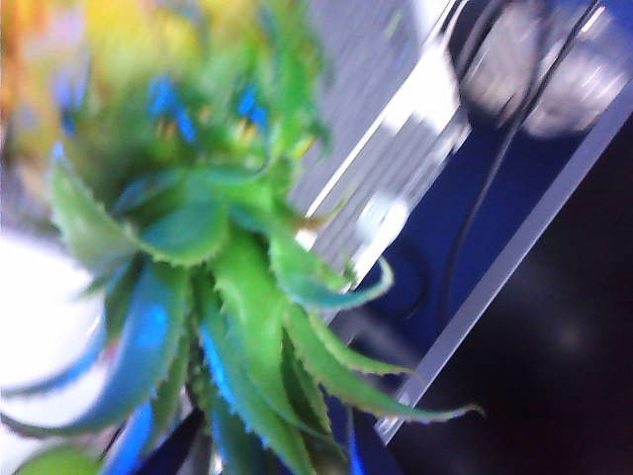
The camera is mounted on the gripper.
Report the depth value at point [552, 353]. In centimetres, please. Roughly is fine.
approximately 33 centimetres
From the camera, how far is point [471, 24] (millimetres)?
approximately 427 millimetres
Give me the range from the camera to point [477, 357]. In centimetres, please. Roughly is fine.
approximately 35 centimetres
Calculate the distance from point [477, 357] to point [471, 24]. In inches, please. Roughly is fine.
approximately 12 inches
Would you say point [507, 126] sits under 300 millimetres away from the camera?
no
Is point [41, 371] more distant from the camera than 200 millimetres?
yes
